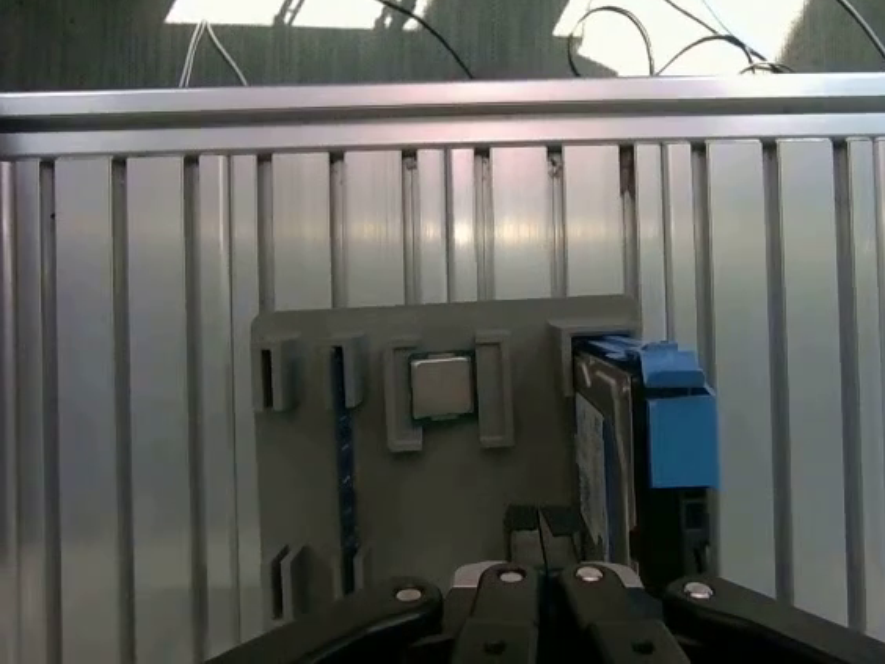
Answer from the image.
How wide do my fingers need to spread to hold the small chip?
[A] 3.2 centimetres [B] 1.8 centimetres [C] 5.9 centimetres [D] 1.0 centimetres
A
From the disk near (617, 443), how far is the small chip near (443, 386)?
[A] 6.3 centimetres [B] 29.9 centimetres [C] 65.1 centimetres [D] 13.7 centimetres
D
